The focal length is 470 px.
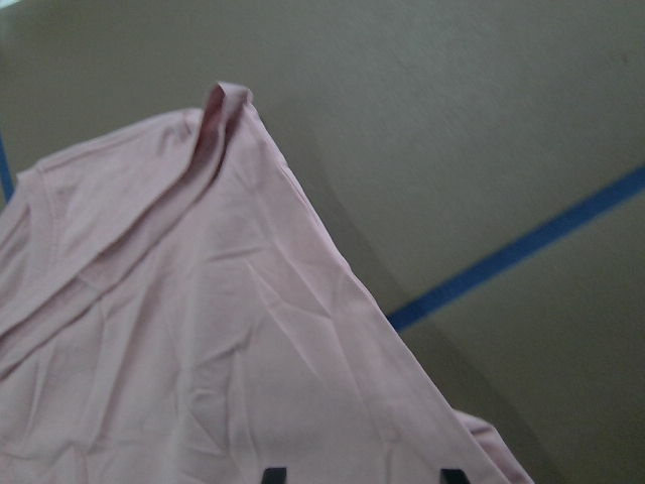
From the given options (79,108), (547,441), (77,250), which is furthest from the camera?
(79,108)

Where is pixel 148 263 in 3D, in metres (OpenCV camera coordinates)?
(-0.109, 0.014, 0.289)

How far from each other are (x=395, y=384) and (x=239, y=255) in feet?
0.358

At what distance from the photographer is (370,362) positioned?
8.81 inches

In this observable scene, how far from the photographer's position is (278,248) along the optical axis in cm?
25.3

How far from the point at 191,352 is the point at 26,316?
0.456 ft

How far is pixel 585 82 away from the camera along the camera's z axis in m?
0.220

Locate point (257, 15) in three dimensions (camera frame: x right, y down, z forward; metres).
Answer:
(-0.043, -0.146, 0.303)

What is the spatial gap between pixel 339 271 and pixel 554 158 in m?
0.115

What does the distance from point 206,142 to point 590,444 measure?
0.820ft

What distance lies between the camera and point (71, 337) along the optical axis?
0.298 m

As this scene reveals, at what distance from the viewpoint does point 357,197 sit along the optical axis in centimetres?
24.8

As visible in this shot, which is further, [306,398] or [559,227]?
[306,398]

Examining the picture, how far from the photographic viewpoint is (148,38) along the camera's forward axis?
1.100ft

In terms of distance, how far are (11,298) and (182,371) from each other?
156 mm

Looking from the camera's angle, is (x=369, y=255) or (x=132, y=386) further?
(x=132, y=386)

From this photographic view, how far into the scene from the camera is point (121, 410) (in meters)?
0.271

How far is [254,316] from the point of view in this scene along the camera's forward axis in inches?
9.96

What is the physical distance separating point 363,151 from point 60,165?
228 millimetres

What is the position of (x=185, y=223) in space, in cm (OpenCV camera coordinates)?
(-8.4, -1.0, 28.3)

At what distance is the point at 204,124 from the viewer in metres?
0.283

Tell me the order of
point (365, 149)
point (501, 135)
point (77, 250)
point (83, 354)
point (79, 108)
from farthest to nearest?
point (79, 108) → point (77, 250) → point (83, 354) → point (365, 149) → point (501, 135)

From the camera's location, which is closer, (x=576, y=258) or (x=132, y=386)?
(x=576, y=258)
